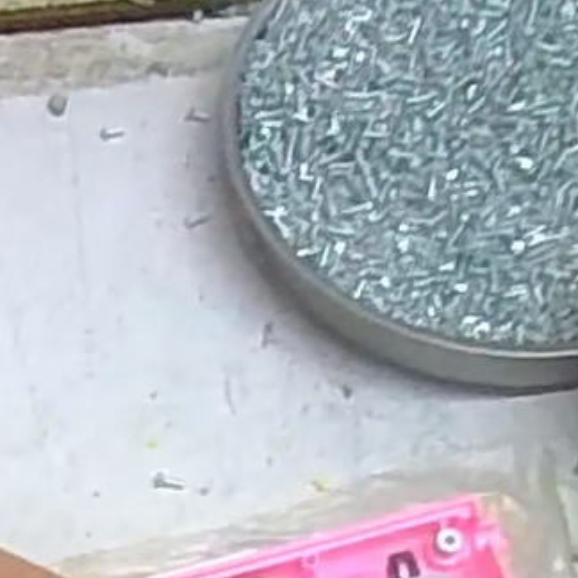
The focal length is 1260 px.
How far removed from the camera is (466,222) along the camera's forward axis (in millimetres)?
311

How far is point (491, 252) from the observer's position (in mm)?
306

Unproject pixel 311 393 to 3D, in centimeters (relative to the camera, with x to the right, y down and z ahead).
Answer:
(0.5, 2.5, 30.4)

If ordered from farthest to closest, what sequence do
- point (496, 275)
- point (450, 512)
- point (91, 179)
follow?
point (91, 179) → point (496, 275) → point (450, 512)

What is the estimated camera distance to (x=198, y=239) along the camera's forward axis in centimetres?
32.8

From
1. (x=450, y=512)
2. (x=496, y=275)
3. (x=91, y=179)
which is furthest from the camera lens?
(x=91, y=179)

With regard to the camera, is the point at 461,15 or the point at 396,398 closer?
the point at 396,398

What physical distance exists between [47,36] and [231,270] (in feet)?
0.31

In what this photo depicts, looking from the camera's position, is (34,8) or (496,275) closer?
(496,275)

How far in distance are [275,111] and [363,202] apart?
32mm

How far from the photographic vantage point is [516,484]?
0.26 metres

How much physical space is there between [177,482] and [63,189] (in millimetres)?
92

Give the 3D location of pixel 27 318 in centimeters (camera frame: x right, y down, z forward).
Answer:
(-6.5, 0.7, 31.3)

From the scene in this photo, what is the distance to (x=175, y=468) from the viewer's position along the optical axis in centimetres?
29.2

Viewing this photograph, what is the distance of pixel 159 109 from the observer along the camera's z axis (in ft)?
1.15

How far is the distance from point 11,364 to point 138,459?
41 mm

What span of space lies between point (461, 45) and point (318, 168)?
0.05m

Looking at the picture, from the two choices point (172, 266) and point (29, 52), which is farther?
point (29, 52)

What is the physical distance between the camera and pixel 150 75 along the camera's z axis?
35.8 centimetres

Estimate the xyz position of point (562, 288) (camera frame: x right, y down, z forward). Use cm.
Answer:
(6.3, 0.0, 29.8)

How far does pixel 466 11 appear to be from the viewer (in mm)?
343

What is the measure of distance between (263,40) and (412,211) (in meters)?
0.06

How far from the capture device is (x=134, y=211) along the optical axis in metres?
0.33
